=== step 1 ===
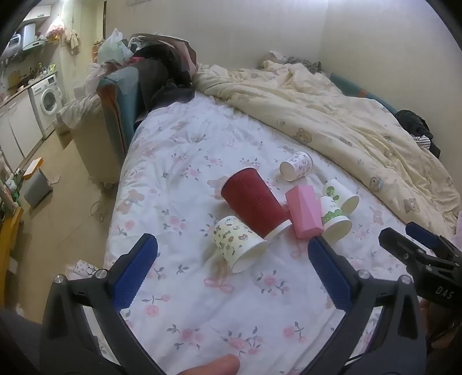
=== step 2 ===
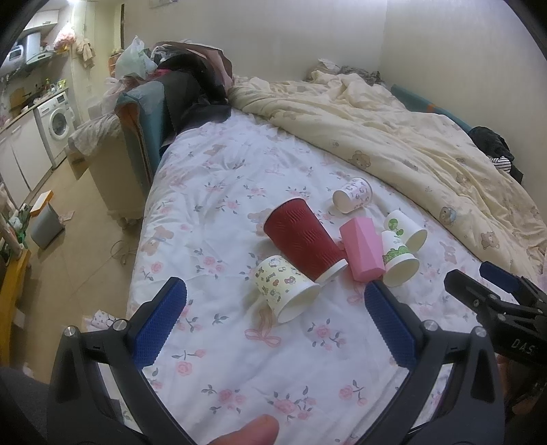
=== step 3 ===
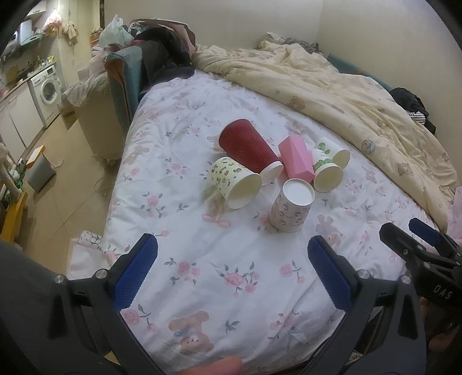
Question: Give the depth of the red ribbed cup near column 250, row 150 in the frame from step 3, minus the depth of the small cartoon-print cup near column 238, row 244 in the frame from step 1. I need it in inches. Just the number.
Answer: 3.7

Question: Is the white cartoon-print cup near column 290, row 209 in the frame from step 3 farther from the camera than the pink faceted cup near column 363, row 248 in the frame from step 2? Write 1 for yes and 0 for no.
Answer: 0

